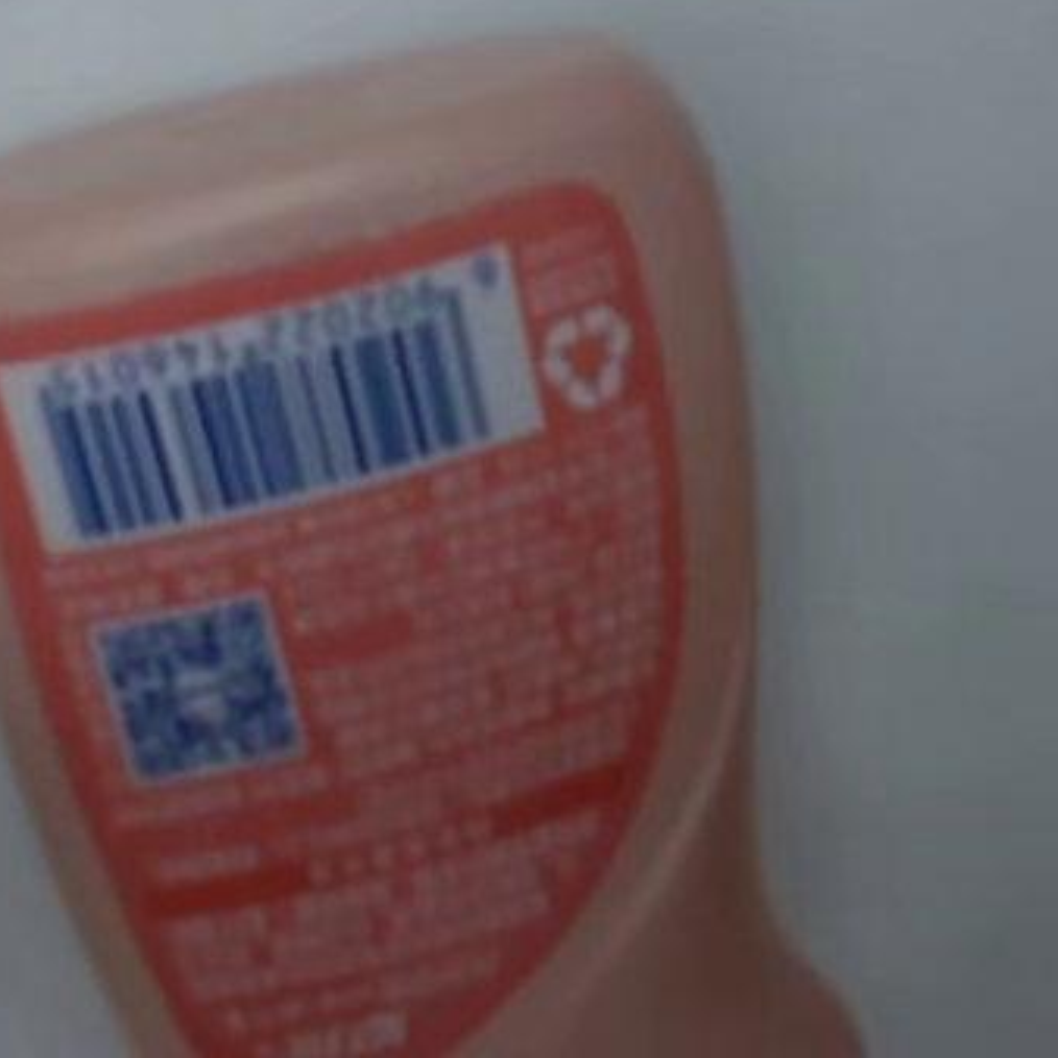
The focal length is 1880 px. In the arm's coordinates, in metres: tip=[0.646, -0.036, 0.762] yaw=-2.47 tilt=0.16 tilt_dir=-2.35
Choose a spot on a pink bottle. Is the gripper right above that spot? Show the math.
Pink bottle: pixel (323, 392)
Where the gripper would land: (465, 756)
Offset right in the picture ≈ -0.009 m
Offset up in the picture ≈ 0.025 m
Picture right, in the arm's axes = (cos(yaw), sin(yaw)) = (cos(-2.47), sin(-2.47)) = (-0.783, -0.622)
Picture up, in the arm's axes = (-sin(yaw), cos(yaw)) = (0.622, -0.783)
Move = offset right * picture right + offset up * picture up = -0.009 * (-0.783, -0.622) + 0.025 * (0.622, -0.783) = (0.023, -0.014) m
Target = tip + move = (0.646, -0.036) + (0.023, -0.014) = (0.669, -0.050) m
Distance to move = sqrt(0.023^2 + (-0.014)^2) = 0.027 m
Lined up (within 0.02 m)? 0.027 >= 0.02, so no
